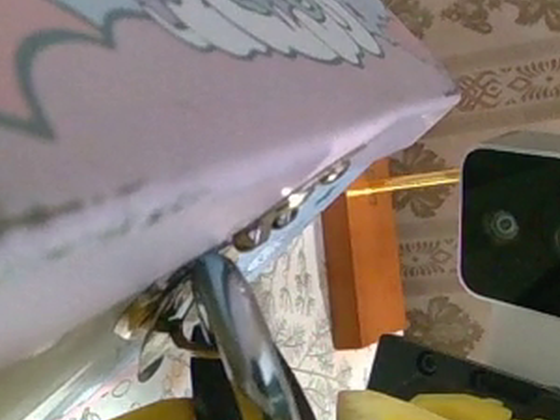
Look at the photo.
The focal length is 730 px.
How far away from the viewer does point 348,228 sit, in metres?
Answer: 0.464 m
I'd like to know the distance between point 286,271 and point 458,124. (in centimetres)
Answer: 30.2 cm
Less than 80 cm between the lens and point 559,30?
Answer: yes
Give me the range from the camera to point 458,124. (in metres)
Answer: 0.639 m
